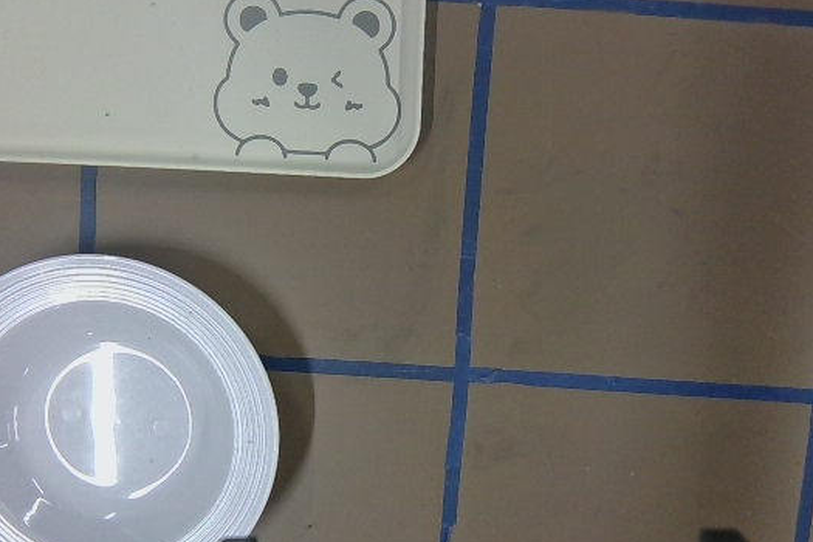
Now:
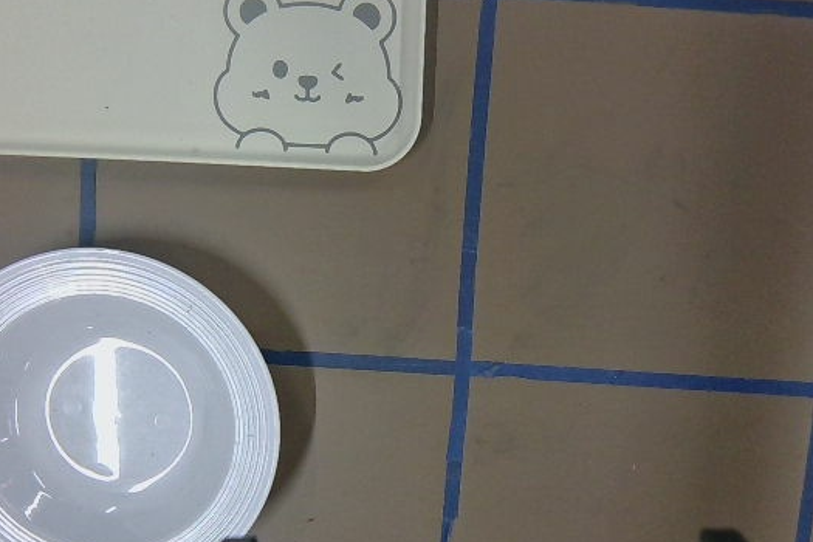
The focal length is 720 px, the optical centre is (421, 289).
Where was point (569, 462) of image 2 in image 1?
[567, 468]
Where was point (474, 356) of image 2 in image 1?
[473, 363]
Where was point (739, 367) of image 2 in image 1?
[737, 374]
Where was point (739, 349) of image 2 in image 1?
[737, 355]
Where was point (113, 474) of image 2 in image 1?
[112, 481]
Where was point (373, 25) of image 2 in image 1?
[373, 33]
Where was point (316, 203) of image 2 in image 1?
[316, 210]
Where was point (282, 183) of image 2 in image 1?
[282, 190]
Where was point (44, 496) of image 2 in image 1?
[42, 502]
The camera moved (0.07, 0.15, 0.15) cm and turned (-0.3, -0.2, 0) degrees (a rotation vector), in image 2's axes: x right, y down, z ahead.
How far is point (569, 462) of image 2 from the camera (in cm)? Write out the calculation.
Same point in image 1: (567, 468)
Lens distortion: small
With the camera's turn undone = (567, 468) rotated by (0.3, 0.2, 0) degrees = (569, 464)
Disparity in y = 464 - 462 = 2 px, too small to triangulate
Depth ≈ 47.5 cm
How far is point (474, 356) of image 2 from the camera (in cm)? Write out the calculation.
Same point in image 1: (473, 363)
Lens distortion: small
With the camera's turn undone = (473, 363) rotated by (0.3, 0.2, 0) degrees = (475, 359)
Disparity in y = 359 - 356 = 3 px, too small to triangulate
Depth ≈ 46.7 cm
